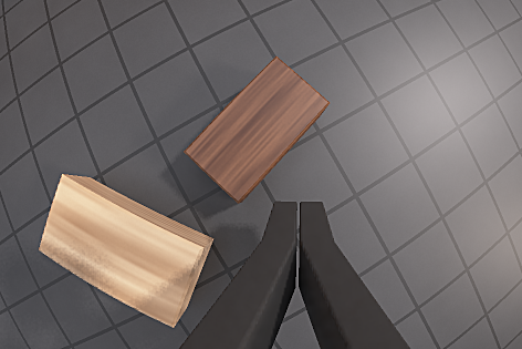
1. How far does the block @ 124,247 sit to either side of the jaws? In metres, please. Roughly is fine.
left by 0.07 metres
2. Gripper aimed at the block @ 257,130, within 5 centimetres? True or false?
true
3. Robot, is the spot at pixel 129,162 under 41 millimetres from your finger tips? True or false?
false
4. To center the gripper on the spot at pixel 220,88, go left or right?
left
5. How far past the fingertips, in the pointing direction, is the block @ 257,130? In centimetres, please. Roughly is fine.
2 centimetres
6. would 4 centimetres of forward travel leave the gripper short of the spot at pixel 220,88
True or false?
true
